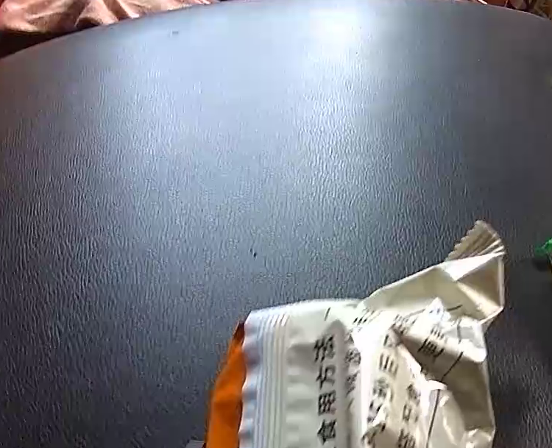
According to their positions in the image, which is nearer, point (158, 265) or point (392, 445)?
point (392, 445)

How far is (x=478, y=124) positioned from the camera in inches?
10.92

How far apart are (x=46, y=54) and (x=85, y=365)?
0.316 metres

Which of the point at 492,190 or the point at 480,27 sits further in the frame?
the point at 480,27

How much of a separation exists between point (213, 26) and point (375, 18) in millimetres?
155

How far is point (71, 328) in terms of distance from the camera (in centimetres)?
16.0

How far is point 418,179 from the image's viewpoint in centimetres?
22.8

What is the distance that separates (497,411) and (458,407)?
0.229 feet

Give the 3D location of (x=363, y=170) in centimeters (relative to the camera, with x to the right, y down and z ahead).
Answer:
(4.4, -2.8, 23.0)

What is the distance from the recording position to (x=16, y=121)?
0.269 m

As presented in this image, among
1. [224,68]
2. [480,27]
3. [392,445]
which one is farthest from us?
[480,27]

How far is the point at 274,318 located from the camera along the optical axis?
3.94 inches

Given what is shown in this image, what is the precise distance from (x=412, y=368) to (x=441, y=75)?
299 mm

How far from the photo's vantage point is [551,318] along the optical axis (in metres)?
0.169

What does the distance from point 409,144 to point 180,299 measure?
0.515ft

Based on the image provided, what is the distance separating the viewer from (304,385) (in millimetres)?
87

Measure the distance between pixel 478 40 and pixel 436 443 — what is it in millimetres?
436

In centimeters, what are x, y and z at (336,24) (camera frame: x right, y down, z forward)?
(4.8, -18.3, 38.0)

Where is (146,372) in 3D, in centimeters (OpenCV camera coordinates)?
(-4.7, 5.0, 14.8)

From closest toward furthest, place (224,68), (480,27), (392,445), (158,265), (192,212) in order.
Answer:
(392,445), (158,265), (192,212), (224,68), (480,27)

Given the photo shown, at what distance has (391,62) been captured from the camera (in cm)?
33.1

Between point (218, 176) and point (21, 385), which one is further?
point (218, 176)

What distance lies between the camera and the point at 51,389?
142 millimetres
